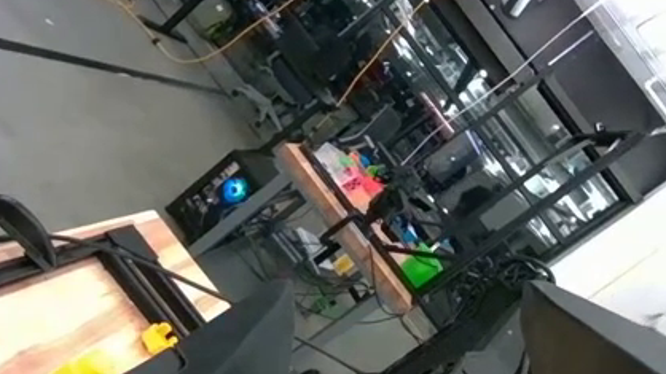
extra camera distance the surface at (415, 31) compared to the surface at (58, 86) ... 170 centimetres
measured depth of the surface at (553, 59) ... 435 centimetres
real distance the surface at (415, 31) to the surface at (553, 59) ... 121 centimetres
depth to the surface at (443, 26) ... 436 centimetres
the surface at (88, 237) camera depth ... 65 centimetres
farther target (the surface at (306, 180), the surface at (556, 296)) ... The surface at (306, 180)
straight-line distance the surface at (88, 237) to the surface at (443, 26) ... 415 centimetres
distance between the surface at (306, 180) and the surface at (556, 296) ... 186 centimetres
